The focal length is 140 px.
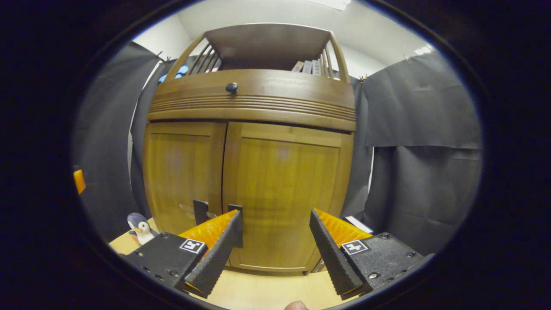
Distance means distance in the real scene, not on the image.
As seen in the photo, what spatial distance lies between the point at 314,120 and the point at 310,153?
78 mm

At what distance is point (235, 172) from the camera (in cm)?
27.8

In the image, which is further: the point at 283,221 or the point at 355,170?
the point at 355,170

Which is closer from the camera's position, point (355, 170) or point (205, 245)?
point (205, 245)

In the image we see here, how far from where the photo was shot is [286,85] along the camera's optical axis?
0.855 feet

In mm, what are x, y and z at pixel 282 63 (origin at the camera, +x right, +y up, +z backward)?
(34, 638, -643)

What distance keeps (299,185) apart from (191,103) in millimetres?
331

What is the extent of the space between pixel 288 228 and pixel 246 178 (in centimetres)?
17.0

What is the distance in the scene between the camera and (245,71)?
26.1 cm

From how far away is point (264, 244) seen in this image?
29.6 centimetres

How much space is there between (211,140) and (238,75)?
0.600ft

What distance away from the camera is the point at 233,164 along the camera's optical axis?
276mm

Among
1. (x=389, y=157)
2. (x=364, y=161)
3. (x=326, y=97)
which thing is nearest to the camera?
(x=326, y=97)

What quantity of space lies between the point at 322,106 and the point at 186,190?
38.3 cm

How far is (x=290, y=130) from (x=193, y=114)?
0.225 meters

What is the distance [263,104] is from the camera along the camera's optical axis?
0.259 metres

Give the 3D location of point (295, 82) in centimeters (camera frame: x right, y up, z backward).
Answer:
(4.1, 19.0, -26.2)

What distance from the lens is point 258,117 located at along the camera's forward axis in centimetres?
25.9

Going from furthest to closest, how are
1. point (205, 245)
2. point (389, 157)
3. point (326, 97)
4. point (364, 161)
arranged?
point (364, 161)
point (389, 157)
point (326, 97)
point (205, 245)

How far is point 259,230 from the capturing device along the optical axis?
0.291 m

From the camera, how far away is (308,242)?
0.970ft

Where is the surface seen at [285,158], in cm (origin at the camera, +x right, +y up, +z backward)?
(1.8, -0.2, -27.7)

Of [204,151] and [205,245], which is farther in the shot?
[204,151]
